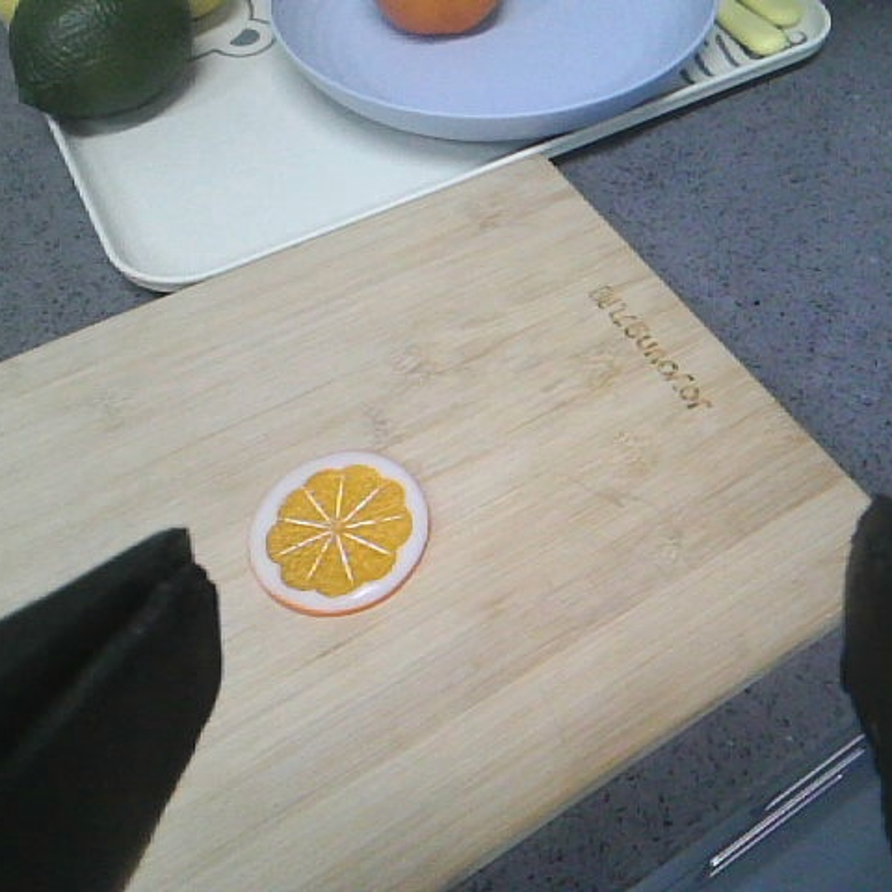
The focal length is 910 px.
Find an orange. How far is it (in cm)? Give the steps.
Position in the image: (337, 539)
Opposite edges: (275, 596), (402, 469)
Apparent span = √((402 - 275)² + (596 - 469)²) = 180 px
Actual span ≈ 5.8 cm
Depth = focal length × actual span / apparent span = 910 × 5.8 / 180 = 29.3 cm
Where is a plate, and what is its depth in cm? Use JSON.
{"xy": [550, 65], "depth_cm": 47.9}
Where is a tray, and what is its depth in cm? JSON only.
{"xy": [249, 166], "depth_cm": 43.2}
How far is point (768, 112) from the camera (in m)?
0.458
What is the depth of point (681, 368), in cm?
34.3
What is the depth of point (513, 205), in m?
0.398
